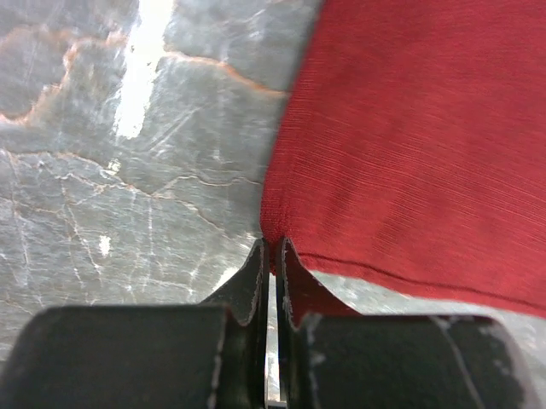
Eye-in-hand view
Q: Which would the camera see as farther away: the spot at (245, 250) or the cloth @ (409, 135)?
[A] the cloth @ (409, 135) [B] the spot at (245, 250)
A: [B] the spot at (245, 250)
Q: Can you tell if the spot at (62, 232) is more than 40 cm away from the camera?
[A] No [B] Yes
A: [A] No
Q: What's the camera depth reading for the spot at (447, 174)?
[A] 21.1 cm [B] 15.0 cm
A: [B] 15.0 cm
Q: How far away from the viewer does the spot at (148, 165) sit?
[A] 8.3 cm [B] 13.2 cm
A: [B] 13.2 cm
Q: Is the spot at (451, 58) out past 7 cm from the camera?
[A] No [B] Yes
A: [B] Yes
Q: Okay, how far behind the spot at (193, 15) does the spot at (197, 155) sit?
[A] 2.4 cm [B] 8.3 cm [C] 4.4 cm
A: [A] 2.4 cm
